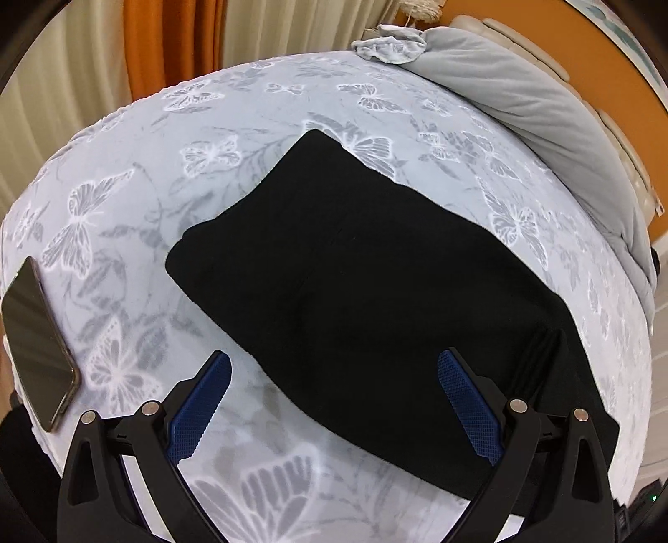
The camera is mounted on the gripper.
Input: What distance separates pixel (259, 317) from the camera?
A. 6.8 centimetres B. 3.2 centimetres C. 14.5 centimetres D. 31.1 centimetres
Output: C
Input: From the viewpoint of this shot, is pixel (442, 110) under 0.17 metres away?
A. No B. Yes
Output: A
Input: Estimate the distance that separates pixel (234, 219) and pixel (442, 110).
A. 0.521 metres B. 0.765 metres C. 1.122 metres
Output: A
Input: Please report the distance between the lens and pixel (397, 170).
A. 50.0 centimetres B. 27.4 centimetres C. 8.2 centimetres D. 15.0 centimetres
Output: B
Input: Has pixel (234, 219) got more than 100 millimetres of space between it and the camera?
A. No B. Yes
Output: B
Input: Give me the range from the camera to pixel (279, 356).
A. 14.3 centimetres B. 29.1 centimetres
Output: A
